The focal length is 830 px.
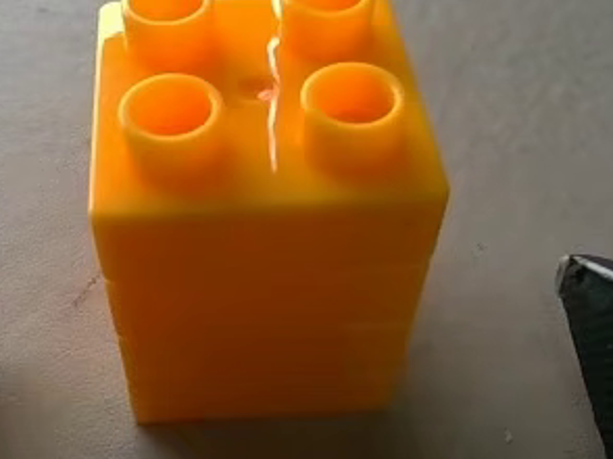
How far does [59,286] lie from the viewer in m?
0.110

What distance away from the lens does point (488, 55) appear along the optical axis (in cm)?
14.6

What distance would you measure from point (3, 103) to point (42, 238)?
0.104 feet

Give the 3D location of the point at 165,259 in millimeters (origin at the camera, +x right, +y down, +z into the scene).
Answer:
(-13, 3, 78)

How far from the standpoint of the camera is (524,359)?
10.6cm

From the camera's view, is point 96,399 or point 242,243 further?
point 96,399

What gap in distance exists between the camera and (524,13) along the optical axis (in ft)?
0.503

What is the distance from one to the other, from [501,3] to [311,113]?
3.71 inches

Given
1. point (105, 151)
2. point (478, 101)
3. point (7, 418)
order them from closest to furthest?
point (105, 151), point (7, 418), point (478, 101)

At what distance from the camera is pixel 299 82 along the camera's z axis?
8.2 centimetres

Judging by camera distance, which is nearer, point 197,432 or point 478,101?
point 197,432

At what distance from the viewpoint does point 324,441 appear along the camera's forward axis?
0.098m

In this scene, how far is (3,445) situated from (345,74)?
59 millimetres

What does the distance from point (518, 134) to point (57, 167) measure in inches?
2.83

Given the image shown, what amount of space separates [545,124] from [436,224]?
0.066 meters

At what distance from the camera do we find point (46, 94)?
0.135m

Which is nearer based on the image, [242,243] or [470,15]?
[242,243]

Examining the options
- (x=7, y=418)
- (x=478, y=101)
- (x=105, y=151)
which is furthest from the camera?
(x=478, y=101)

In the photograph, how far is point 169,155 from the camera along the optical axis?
71 mm

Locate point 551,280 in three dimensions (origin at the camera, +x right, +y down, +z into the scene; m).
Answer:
(0.033, 0.007, 0.116)

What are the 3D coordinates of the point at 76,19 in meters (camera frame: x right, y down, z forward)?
(-0.042, -0.039, 0.149)

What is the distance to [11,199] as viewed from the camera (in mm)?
119
